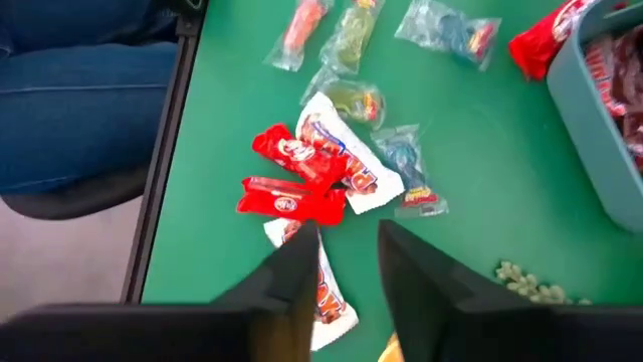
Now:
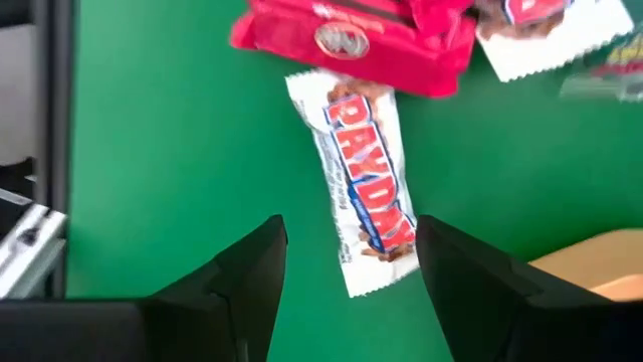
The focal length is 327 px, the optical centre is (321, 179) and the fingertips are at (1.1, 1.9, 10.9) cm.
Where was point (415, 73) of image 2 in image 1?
[318, 214]
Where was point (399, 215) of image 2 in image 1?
[327, 291]
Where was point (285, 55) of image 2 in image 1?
[262, 213]
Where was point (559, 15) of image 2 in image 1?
[373, 184]
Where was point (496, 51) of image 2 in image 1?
[354, 201]
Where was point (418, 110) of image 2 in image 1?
[328, 233]
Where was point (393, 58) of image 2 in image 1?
[307, 209]
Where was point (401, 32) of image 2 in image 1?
[308, 197]
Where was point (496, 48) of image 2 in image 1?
[354, 200]
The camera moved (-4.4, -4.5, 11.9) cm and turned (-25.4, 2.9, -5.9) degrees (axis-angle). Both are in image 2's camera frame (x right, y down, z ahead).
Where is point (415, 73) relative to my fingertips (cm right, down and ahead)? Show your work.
Match in image 1: (318, 214)
Lens distortion: small
With the camera's turn undone = (318, 214) rotated by (25.4, -2.9, 5.9) degrees = (305, 63)
Shift in x = 305 - 415 = -110 px
Pixels from centre = 305 - 321 = -16 px
Depth = (focal length × move right - pixels from centre × move ahead) / shift = (327 × (-4.4) - (-16) × 11.9) / (-110) = (-1438.8 - (-190.4)) / (-110) = -1248.4 / (-110) = 11.3 cm
Right of the camera = (x - centre x) × depth / focal length = (415 - 321) × 11.3 / 327 = 3.2 cm
Down from the camera = (y - centre y) × depth / focal length = (73 - 179) × 11.3 / 327 = -3.7 cm
From the fingertips = (right, down, depth) - fingertips = (3.2, -3.7, 11.3) - (1.1, 1.9, 10.9) = (2.1, -5.6, 0.4) cm
Between the fingers? no
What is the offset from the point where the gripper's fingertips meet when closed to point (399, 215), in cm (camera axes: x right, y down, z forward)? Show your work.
Match in image 1: (327, 291)
Lens distortion: small
With the camera's turn undone = (327, 291) rotated by (25.4, -2.9, 5.9) degrees = (307, 141)
Shift in x = 307 - 399 = -92 px
Pixels from centre = 307 - 321 = -14 px
Depth = (focal length × move right - pixels from centre × move ahead) / shift = (327 × (-4.4) - (-14) × 11.9) / (-92) = (-1438.8 - (-166.6)) / (-92) = -1272.2 / (-92) = 13.8 cm
Right of the camera = (x - centre x) × depth / focal length = (399 - 321) × 13.8 / 327 = 3.3 cm
Down from the camera = (y - centre y) × depth / focal length = (215 - 179) × 13.8 / 327 = 1.5 cm
From the fingertips = (right, down, depth) - fingertips = (3.3, 1.5, 13.8) - (1.1, 1.9, 10.9) = (2.2, -0.4, 2.9) cm
Between the fingers? no
